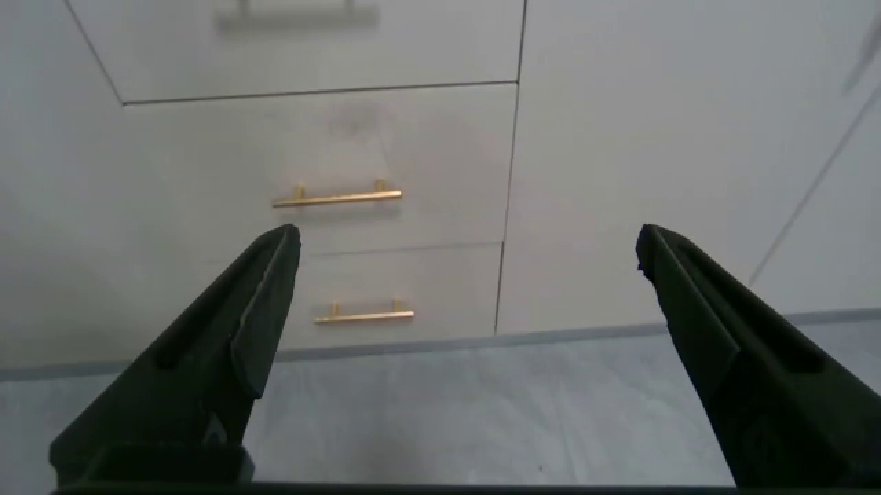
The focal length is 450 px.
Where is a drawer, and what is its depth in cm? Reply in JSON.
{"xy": [194, 48], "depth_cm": 40.1}
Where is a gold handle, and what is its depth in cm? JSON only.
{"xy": [380, 194], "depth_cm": 51.3}
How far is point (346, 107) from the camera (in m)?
0.450
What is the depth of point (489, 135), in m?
0.484
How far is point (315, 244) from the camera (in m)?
0.577
